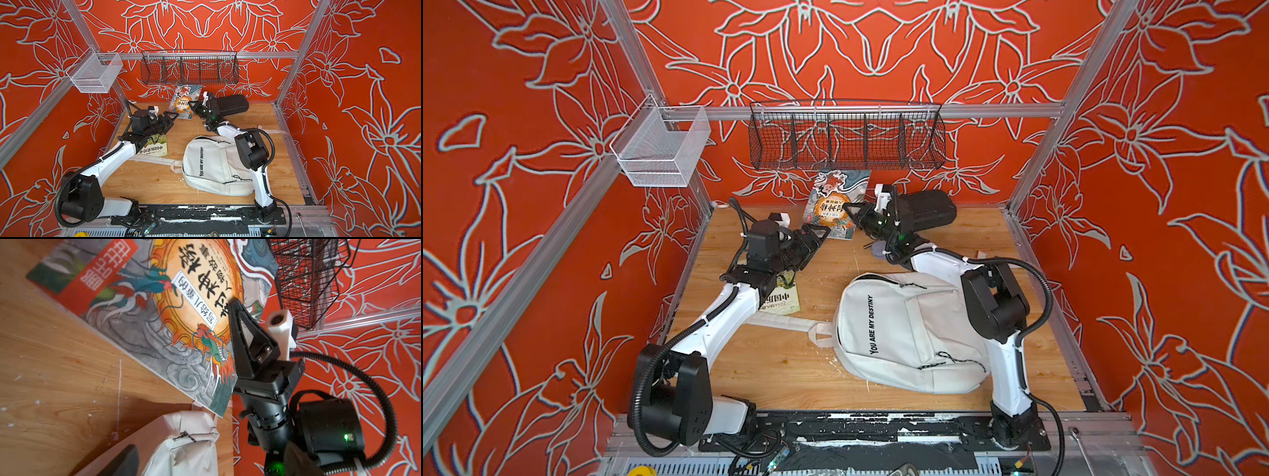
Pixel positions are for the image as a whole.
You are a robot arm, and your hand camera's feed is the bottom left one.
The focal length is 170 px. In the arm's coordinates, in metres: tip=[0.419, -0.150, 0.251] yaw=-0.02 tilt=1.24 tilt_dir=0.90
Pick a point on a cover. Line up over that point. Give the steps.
Cover: at (173, 313)
Where the gripper would land: (32, 442)
Gap right in the picture: about -0.005 m (as if seen from straight overhead; perspective puts the point's pixel right of the landing spot)
Gap up in the picture: about 0.093 m
Picture right, in the arm's axes = (cos(yaw), sin(yaw)) = (cos(-0.02), sin(-0.02)) = (1.000, -0.020)
Picture up, in the arm's axes = (-sin(yaw), cos(yaw)) = (0.020, 1.000)
Move = gap right * picture right + gap up * picture up = -0.005 * (1.000, -0.020) + 0.093 * (0.020, 1.000) = (-0.003, 0.093) m
New position = tip + move = (0.419, -0.150) + (-0.003, 0.093) = (0.416, -0.057) m
Distance to move = sqrt((-0.003)^2 + 0.093^2) = 0.093 m
Already lined up (within 0.02 m)? 0.093 >= 0.02, so no
